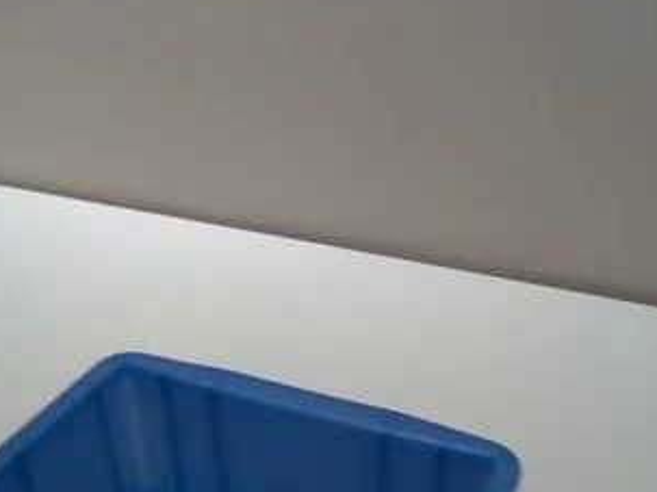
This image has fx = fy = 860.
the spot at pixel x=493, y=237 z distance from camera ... 56 centimeters
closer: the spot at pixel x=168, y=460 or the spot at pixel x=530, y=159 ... The spot at pixel x=168, y=460
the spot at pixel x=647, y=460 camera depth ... 40 centimeters
